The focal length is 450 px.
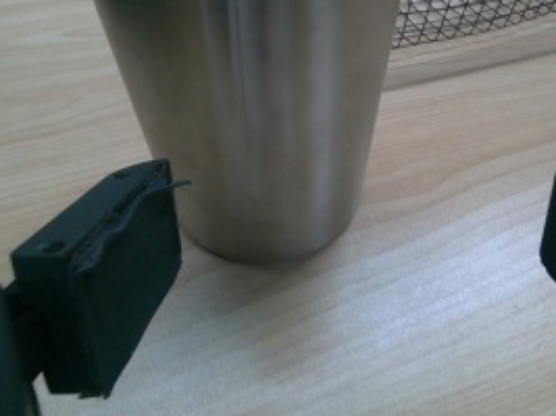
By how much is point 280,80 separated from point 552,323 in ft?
0.475

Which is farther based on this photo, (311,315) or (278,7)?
(311,315)

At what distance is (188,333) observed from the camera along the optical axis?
17.6 cm

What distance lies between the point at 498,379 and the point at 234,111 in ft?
0.438

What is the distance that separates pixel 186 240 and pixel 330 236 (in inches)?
2.41

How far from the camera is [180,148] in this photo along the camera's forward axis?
0.145 meters

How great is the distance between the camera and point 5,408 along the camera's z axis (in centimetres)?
5.1

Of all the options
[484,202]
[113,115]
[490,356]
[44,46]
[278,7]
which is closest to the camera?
[278,7]

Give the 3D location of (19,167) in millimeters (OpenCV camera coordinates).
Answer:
(-119, -19, 225)

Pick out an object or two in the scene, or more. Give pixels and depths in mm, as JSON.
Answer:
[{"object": "tumbler", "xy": [248, 88], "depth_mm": 119}]

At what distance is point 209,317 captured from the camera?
0.179 meters

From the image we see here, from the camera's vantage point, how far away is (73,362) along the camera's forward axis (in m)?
0.071

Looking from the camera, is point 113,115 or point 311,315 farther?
point 113,115

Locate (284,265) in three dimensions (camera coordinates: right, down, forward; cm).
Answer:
(0.3, 2.4, 19.0)

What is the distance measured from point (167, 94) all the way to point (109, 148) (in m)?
0.114

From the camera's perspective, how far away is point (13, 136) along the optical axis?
23.7cm

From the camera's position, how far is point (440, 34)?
27.8 cm

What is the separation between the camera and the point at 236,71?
0.377 ft
